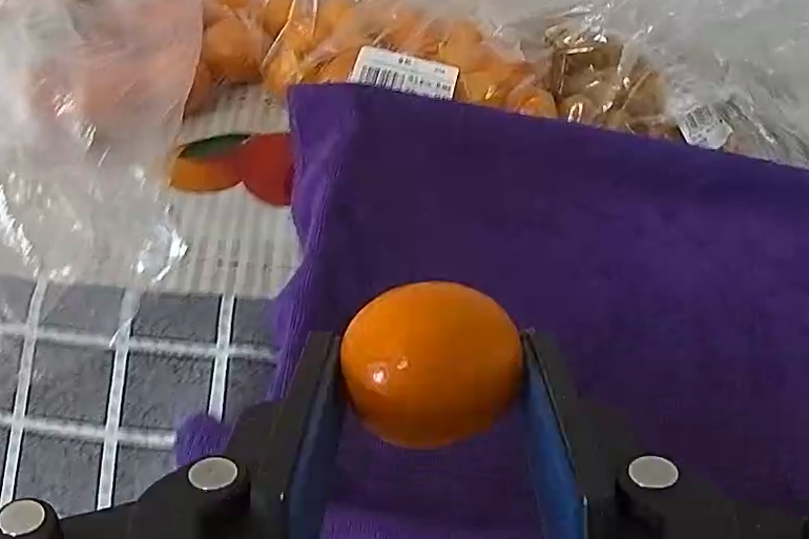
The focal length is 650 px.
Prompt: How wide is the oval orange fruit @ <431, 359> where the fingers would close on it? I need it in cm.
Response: I'd estimate 3.1 cm.

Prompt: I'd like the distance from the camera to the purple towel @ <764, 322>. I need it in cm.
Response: Somewhere near 29.1 cm.

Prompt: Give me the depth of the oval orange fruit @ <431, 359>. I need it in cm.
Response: About 10.2 cm from the camera.

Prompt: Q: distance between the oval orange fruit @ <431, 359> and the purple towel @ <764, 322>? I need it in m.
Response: They're about 0.257 m apart.

